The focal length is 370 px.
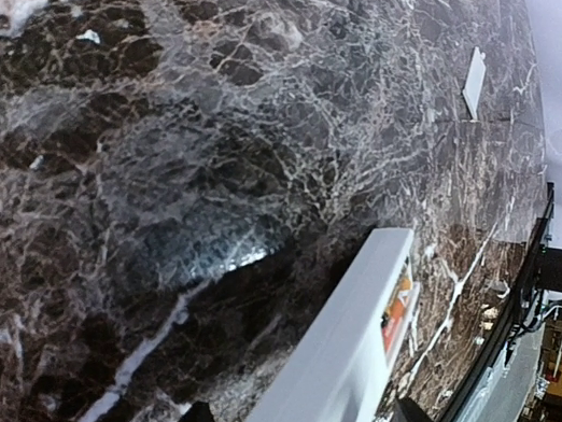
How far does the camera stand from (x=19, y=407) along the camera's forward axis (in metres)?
0.074

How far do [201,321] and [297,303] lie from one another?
0.042 m

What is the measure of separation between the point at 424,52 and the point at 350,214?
115 mm

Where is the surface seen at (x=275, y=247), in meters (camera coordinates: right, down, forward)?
(-0.002, 0.013, 0.130)

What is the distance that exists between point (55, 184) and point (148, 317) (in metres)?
0.046

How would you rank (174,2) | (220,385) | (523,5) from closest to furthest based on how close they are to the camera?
(174,2)
(220,385)
(523,5)

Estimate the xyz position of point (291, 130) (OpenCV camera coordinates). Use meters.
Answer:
(0.004, -0.029, 0.130)

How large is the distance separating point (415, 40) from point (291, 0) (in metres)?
0.094

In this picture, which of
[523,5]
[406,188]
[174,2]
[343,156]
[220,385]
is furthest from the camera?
[523,5]

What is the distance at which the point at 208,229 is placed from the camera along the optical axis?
11.2 centimetres

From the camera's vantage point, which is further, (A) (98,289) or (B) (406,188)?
(B) (406,188)

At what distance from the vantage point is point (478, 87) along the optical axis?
252 mm

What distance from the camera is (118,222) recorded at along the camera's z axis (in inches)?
3.66

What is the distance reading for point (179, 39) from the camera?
99 millimetres

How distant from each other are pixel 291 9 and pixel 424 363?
228 mm

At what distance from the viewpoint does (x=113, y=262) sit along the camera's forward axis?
0.093 m

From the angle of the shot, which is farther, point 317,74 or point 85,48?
point 317,74

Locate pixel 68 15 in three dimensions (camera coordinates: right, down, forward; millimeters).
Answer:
(-56, -51, 77)

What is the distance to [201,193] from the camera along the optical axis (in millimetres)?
109

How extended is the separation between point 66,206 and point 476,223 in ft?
0.904

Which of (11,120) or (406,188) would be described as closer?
(11,120)

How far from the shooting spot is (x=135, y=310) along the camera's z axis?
9.7cm

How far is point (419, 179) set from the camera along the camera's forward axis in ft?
0.635
